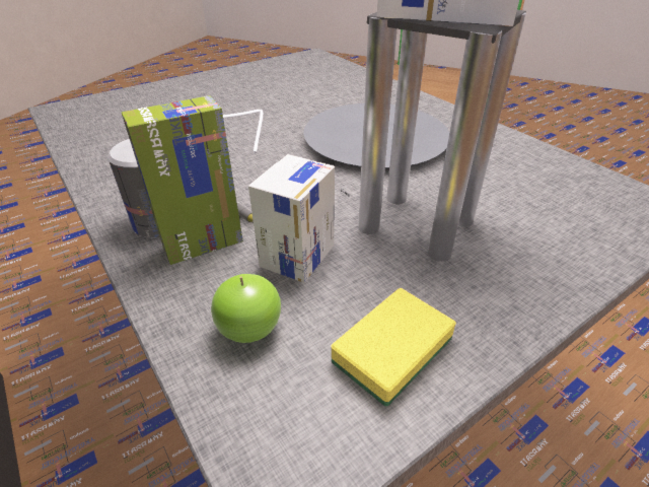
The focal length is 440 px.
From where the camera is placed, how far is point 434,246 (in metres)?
0.522

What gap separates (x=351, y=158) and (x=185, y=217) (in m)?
0.303

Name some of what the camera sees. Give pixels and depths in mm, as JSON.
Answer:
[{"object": "sponge", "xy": [391, 345], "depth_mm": 403}, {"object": "box", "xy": [187, 176], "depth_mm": 475}]

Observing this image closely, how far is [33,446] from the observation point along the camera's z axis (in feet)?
3.427

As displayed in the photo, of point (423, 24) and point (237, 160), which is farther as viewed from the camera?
point (237, 160)

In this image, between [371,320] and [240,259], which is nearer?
[371,320]

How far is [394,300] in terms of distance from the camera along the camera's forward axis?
17.56 inches

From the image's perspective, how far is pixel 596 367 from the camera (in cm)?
119.3

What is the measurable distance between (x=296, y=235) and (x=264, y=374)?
14.3cm

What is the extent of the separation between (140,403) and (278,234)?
87.7cm

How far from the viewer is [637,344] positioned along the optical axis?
125.1 cm

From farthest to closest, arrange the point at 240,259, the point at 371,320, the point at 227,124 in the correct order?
the point at 227,124
the point at 240,259
the point at 371,320

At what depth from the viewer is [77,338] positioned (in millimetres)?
1291

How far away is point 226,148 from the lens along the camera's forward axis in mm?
480

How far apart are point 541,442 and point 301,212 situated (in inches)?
37.01

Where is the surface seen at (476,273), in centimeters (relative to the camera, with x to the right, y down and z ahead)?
(17.7, 3.5, 51.4)

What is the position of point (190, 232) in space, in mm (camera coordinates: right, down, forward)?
(-156, -12, 517)

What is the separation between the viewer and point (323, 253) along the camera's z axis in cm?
53.1
